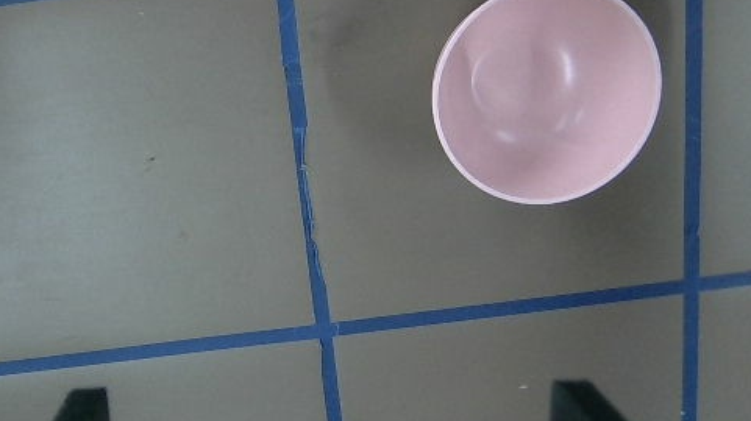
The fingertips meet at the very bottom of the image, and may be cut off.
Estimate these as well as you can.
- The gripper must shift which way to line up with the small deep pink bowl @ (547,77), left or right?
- I'd say right.
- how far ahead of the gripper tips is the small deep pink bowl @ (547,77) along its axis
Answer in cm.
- Looks like 27.9 cm.
